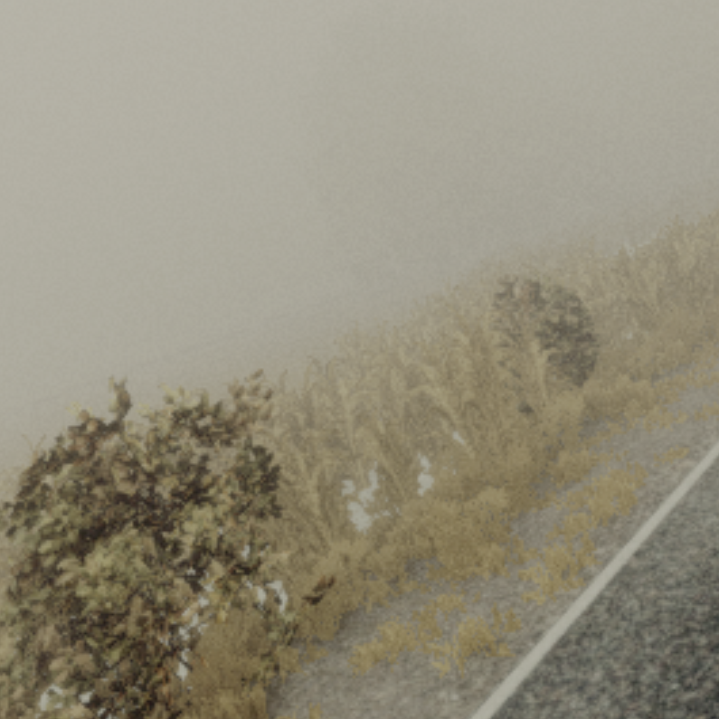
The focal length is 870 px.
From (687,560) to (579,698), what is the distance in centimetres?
156

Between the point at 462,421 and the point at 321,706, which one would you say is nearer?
the point at 321,706

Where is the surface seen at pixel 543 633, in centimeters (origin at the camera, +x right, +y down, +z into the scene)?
(134, 185, 638)

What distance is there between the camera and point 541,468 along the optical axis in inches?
404

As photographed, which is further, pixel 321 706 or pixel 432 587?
pixel 432 587

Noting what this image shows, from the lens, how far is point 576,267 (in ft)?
65.0

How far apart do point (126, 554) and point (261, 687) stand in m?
1.39

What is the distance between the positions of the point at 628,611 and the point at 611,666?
634mm

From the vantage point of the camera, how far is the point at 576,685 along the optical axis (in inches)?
214

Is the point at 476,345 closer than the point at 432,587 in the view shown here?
No

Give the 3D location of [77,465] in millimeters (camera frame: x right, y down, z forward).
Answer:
(-1902, 658, 6886)

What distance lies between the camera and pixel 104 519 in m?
7.23

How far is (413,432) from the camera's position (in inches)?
509

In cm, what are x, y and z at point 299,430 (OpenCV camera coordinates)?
(-69, 85, 1261)

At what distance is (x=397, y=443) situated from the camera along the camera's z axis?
34.2ft

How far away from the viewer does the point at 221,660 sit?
7226mm

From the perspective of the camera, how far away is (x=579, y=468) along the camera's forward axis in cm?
966

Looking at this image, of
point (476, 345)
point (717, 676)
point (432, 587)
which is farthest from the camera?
point (476, 345)

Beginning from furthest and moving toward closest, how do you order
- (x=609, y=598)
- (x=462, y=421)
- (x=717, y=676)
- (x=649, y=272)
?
(x=649, y=272) > (x=462, y=421) > (x=609, y=598) > (x=717, y=676)
